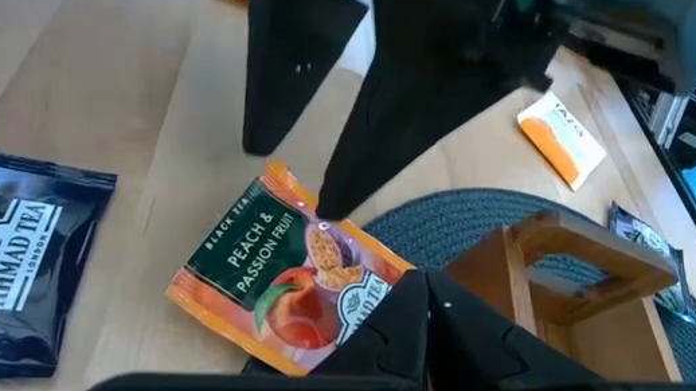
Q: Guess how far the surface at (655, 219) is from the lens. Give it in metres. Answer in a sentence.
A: The z-distance from the camera to the surface at (655, 219) is 0.330m.
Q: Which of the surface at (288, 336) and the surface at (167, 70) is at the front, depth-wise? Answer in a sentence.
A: Comparing the surface at (288, 336) with the surface at (167, 70), the nearer to the camera is the surface at (288, 336).
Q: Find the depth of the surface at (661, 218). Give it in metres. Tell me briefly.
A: The surface at (661, 218) appears at a camera distance of 0.337m.
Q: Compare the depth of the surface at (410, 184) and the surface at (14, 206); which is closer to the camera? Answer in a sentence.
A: In the comparison between the surface at (410, 184) and the surface at (14, 206), the closer to the camera is the surface at (14, 206).
